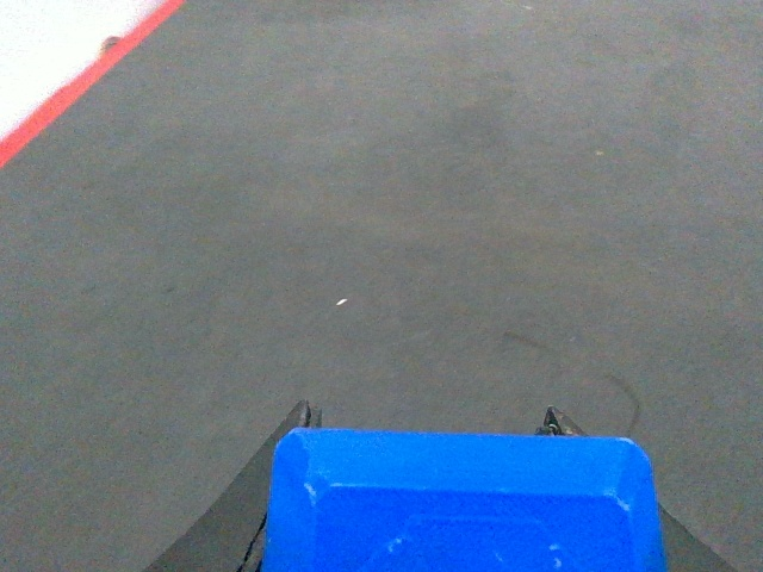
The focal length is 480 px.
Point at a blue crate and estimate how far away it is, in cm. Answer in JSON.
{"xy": [370, 501], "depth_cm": 5.5}
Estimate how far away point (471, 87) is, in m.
0.598
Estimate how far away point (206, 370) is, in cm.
34.3
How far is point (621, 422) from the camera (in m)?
0.292
